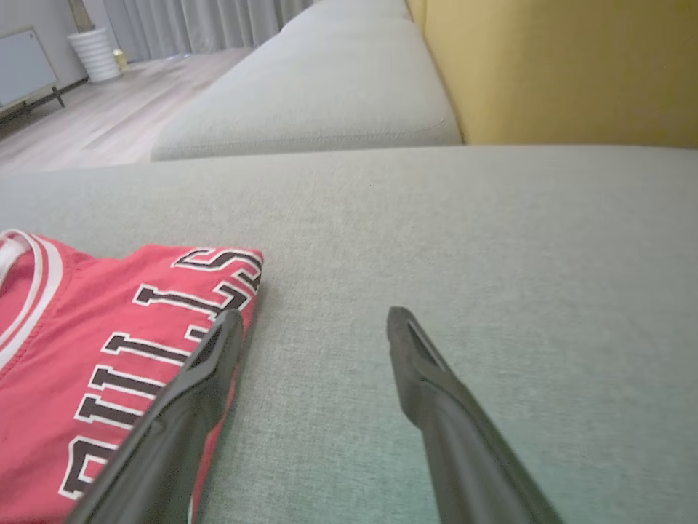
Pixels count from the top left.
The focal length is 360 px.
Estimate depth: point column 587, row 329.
about 8.3 inches

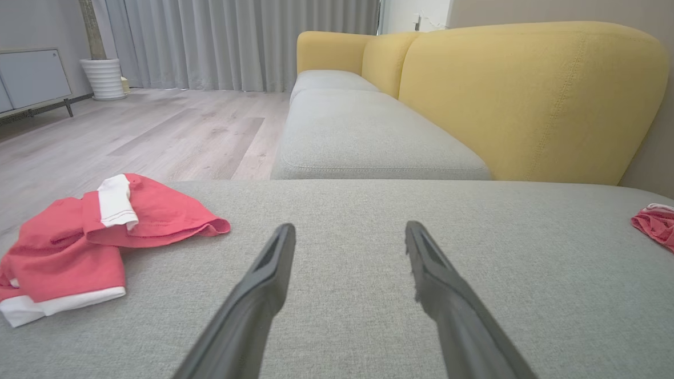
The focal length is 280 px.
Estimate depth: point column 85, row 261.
about 10.0 inches

